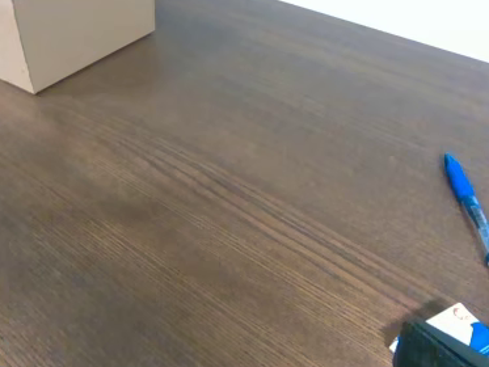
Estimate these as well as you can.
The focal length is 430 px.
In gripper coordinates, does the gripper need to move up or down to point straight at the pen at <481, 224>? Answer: Shift down.
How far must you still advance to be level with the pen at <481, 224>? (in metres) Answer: Roughly 0.200 m ahead of the tips.
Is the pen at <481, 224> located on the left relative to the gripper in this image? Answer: No
